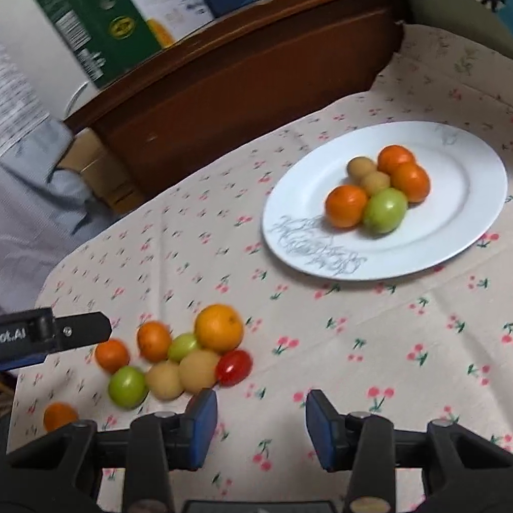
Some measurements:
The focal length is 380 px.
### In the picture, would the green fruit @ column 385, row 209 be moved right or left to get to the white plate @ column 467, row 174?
Right

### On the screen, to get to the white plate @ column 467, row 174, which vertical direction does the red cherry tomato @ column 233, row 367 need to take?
Up

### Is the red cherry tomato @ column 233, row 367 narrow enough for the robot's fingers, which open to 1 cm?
No

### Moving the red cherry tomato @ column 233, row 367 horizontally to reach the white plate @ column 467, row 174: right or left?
Right

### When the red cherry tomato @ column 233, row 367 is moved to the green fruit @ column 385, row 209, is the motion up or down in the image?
Up

